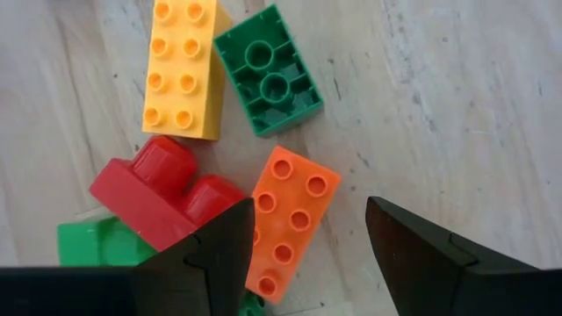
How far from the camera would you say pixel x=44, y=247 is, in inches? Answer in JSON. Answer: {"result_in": 6.5}
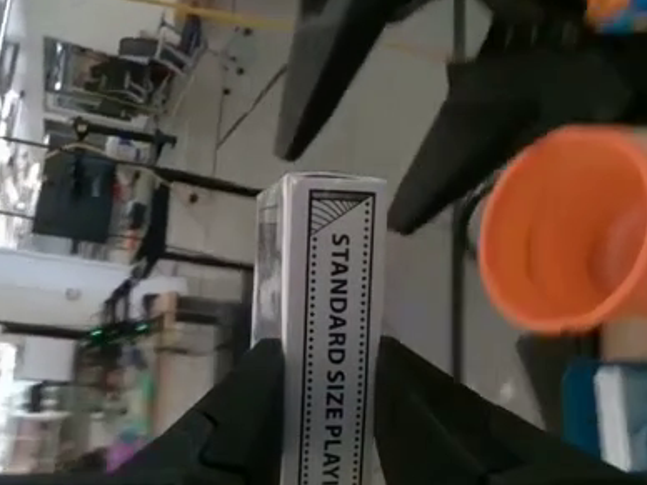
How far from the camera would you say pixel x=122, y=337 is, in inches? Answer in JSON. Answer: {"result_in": 118.4}
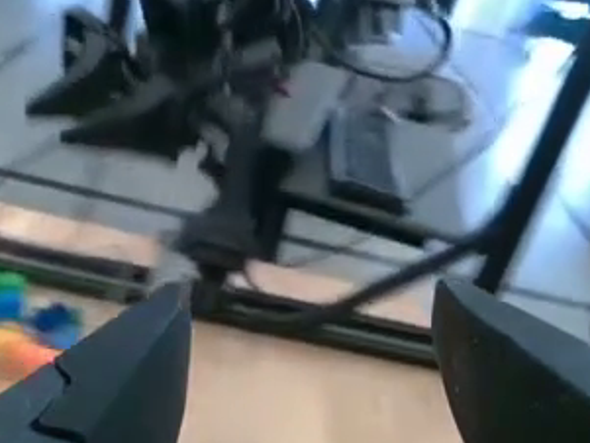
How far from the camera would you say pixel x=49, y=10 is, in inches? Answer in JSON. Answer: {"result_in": 180.1}
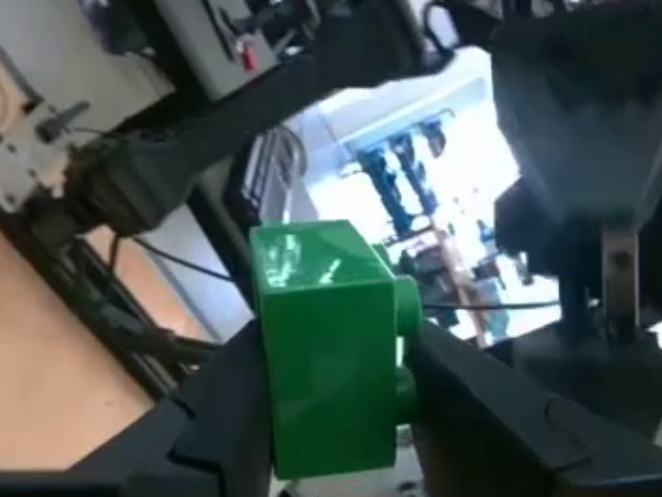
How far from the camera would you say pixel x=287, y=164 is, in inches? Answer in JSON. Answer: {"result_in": 50.1}
